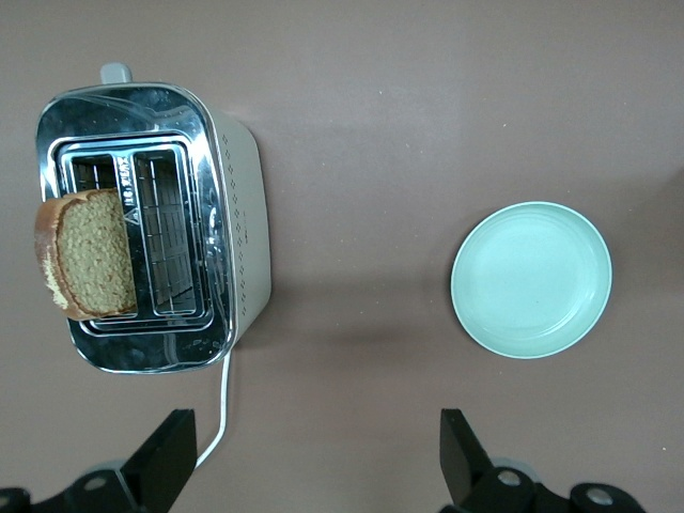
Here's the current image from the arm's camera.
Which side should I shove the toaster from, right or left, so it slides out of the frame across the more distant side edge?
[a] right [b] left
[b]
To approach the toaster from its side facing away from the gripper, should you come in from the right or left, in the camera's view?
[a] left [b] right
[a]
